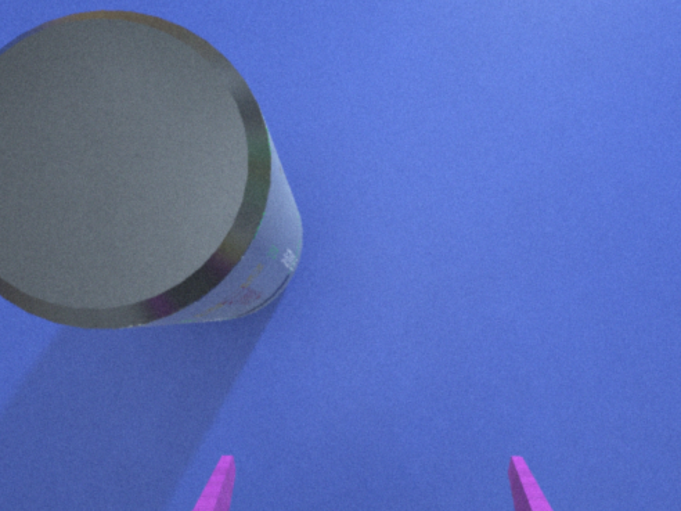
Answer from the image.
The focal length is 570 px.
Along the viewing axis, the spot at pixel (303, 256) lies beyond the can located at (118, 177) by 12.1 centimeters.
When the spot at pixel (177, 237) and the spot at pixel (128, 479) are compared by camera distance, the farther is the spot at pixel (128, 479).
Measured from the camera, the spot at pixel (622, 472) is 22.6 centimeters away.
Relative to the camera, the spot at pixel (400, 36) sits at a depth of 24.4 centimeters.
The camera's distance to the spot at pixel (478, 135) comes out to 24.0 centimeters.
From the look of it, the spot at pixel (392, 140) is 23.9 centimeters from the camera.
